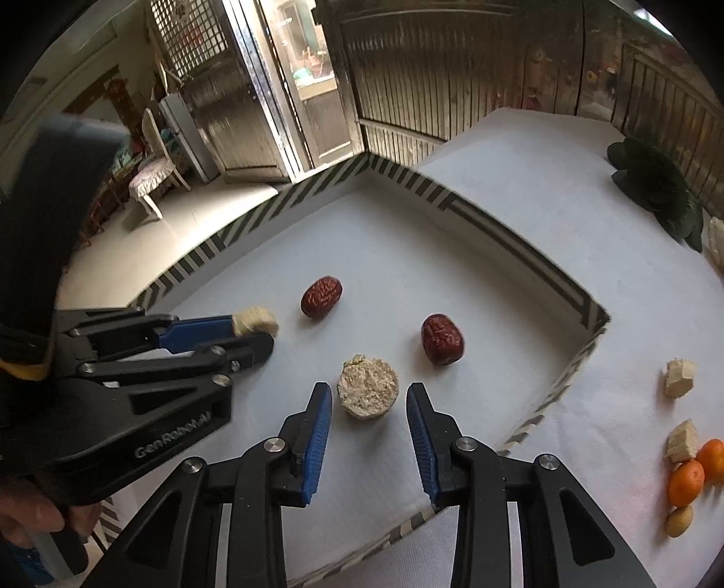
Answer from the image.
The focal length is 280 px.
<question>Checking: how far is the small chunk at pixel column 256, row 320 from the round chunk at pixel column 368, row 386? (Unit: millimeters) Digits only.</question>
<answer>76</answer>
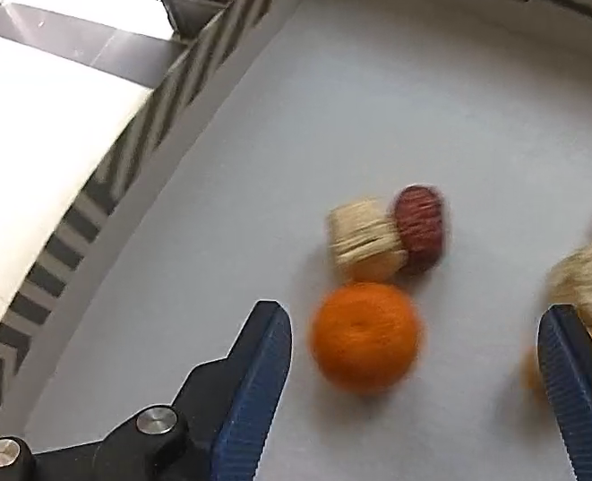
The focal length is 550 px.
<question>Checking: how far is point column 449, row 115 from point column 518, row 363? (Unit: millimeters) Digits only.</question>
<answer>91</answer>
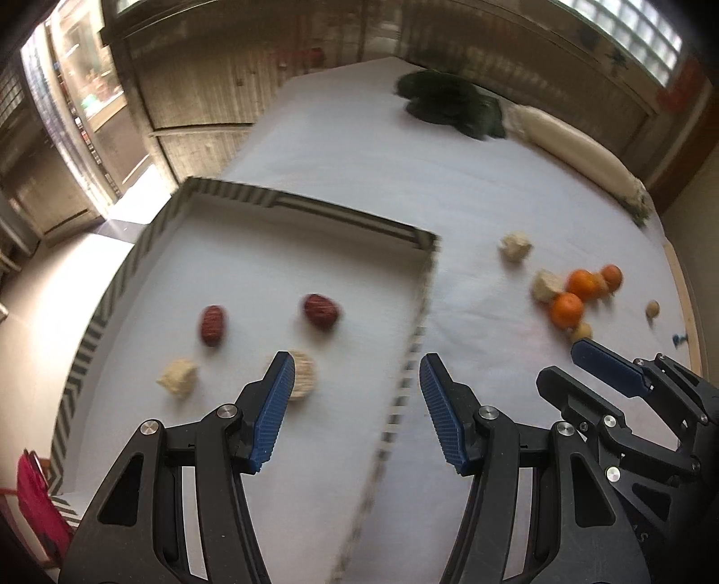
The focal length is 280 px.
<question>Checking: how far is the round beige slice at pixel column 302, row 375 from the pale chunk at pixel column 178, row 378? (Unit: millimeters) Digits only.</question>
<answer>78</answer>
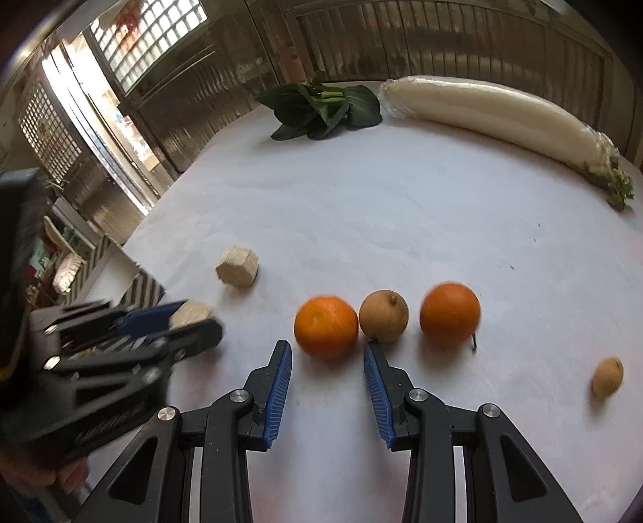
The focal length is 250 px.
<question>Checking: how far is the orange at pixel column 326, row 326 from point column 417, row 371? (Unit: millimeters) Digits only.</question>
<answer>54</answer>
